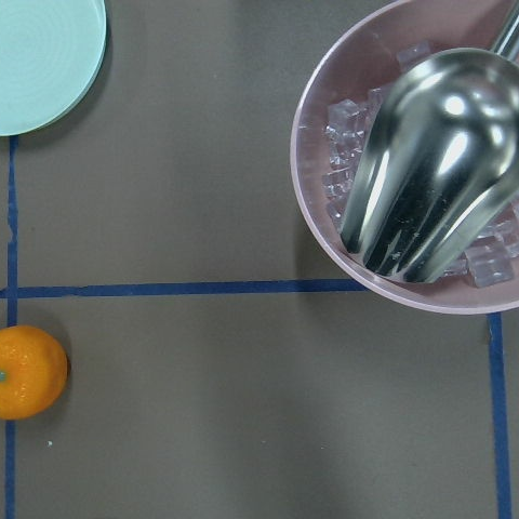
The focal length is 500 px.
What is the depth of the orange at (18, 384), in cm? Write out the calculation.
True size ≈ 7.3 cm
Edge pixels: (18, 325), (18, 418)
Apparent size = 418 − 325 = 93 px
Depth = focal length × true size / apparent size = 500 × 7.3 / 93 = 39.2 cm
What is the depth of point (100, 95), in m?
0.448
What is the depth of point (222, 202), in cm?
42.3
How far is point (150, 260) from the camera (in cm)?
43.1
